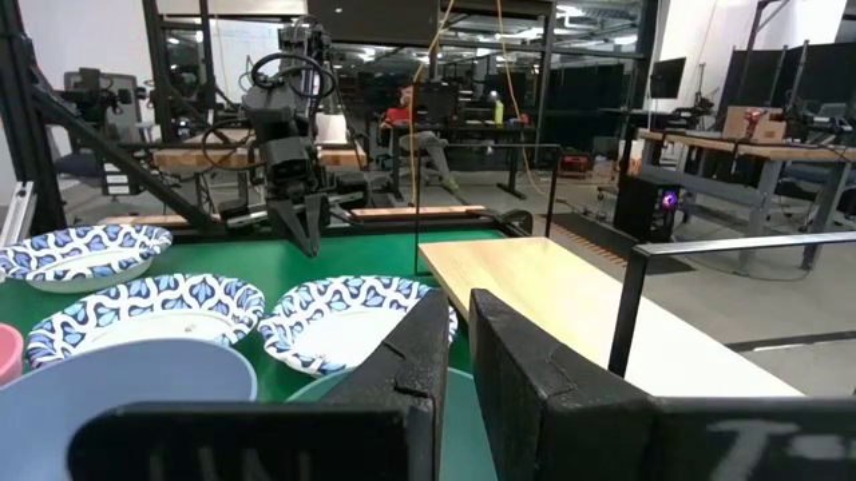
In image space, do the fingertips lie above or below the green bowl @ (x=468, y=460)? Above
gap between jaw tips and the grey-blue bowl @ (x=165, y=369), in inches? 10.8 inches
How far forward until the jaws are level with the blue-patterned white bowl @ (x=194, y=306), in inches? 12.3 inches
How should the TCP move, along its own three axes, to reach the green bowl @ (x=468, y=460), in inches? Right by 0.6 inches / down by 6.6 inches / forward by 4.2 inches
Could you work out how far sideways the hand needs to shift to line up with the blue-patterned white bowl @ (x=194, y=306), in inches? Left by 10.3 inches
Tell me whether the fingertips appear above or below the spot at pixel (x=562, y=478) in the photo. Above
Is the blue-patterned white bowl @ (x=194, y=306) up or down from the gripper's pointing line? Down
